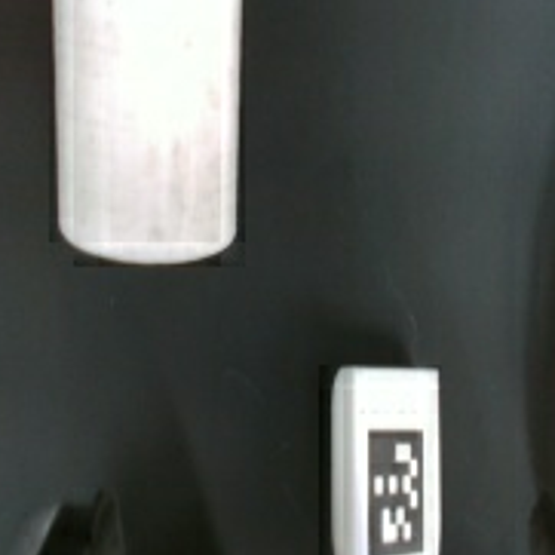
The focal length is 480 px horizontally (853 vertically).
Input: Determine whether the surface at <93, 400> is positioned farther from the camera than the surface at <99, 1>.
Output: Yes
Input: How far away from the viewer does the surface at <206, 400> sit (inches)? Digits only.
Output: 6.1
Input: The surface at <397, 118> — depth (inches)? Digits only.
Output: 5.6
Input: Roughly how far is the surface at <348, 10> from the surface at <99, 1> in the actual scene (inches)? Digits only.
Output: 2.6
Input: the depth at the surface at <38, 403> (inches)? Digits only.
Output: 6.2
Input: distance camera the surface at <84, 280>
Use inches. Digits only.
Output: 5.9
